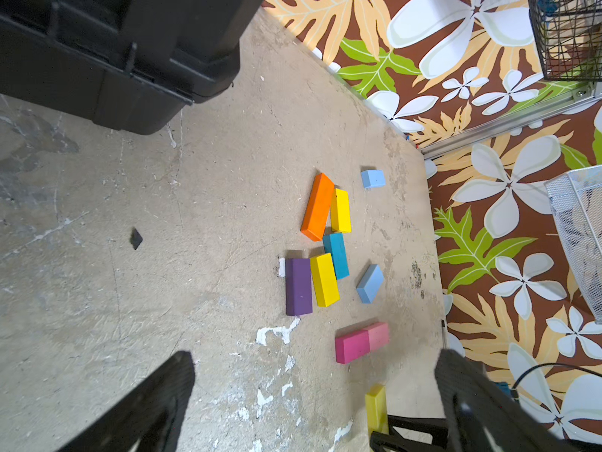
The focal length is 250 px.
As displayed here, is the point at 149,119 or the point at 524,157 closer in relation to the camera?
the point at 149,119

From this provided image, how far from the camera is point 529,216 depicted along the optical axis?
59.1 centimetres

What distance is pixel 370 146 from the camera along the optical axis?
506 mm

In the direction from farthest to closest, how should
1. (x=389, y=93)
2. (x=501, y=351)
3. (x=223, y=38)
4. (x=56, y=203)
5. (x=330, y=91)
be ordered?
(x=501, y=351)
(x=389, y=93)
(x=330, y=91)
(x=56, y=203)
(x=223, y=38)

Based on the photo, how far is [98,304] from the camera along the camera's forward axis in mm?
186

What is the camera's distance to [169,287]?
0.22 m

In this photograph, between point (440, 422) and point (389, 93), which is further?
point (389, 93)

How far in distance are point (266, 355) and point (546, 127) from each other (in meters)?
0.81

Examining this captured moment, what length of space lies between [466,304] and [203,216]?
73.0cm

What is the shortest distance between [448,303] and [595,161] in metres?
0.46

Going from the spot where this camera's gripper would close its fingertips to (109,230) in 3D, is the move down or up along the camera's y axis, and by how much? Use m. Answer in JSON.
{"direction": "up", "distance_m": 0.046}

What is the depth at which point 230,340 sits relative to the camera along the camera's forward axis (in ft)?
0.80

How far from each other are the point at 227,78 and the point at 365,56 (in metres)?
0.41

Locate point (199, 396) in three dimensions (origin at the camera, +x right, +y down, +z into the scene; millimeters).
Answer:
(-83, 133, 219)

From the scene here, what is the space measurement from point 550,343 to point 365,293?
514 mm

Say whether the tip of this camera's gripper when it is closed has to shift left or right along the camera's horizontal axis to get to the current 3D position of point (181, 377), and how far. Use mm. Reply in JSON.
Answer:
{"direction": "left", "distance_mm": 49}

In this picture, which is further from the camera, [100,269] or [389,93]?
[389,93]

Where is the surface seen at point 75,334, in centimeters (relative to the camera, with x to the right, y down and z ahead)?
(-14.5, 6.6, 17.7)

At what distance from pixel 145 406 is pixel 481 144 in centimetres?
88.3

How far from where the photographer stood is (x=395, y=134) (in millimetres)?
608

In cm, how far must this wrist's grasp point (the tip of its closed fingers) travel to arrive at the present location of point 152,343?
16.4

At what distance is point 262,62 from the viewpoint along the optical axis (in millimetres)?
334

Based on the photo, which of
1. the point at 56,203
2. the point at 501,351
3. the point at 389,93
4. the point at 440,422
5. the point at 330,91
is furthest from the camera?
the point at 501,351

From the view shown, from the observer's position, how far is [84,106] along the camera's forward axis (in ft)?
0.58

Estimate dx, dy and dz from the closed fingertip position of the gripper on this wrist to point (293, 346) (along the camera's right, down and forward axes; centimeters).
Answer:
(-1.5, 7.9, 19.7)

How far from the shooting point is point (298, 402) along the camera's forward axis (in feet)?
0.93

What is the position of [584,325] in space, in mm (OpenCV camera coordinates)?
(608, 199, 498)
